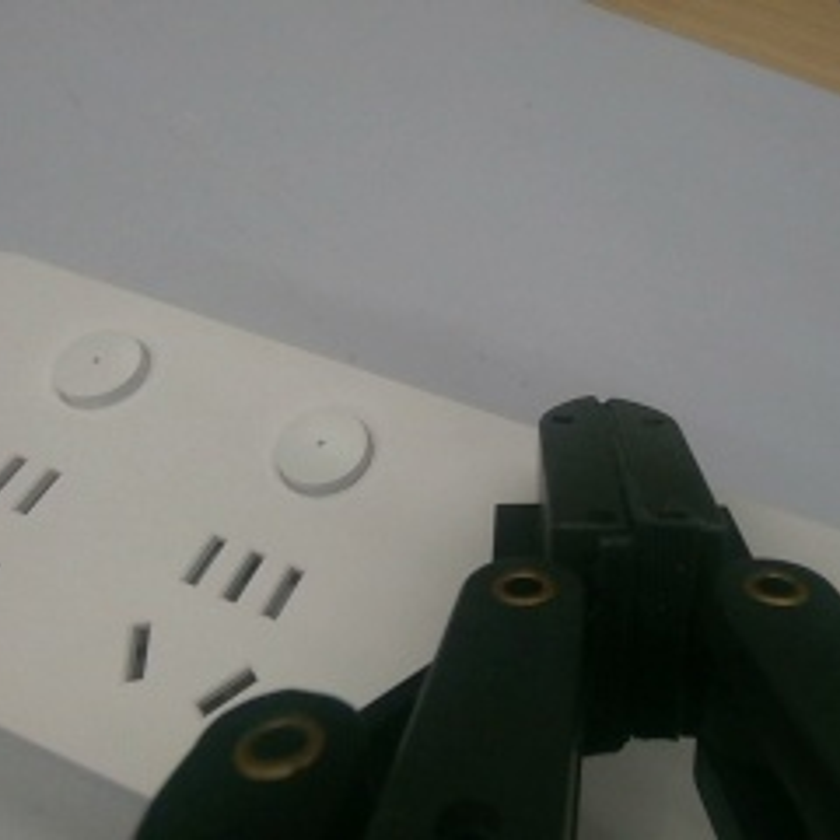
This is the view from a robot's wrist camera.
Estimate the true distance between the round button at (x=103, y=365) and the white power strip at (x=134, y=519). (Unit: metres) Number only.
0.030

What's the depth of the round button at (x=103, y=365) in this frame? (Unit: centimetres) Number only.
12.2

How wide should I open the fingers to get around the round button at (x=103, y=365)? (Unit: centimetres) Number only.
1.4

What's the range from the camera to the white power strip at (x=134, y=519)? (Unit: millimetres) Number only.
108

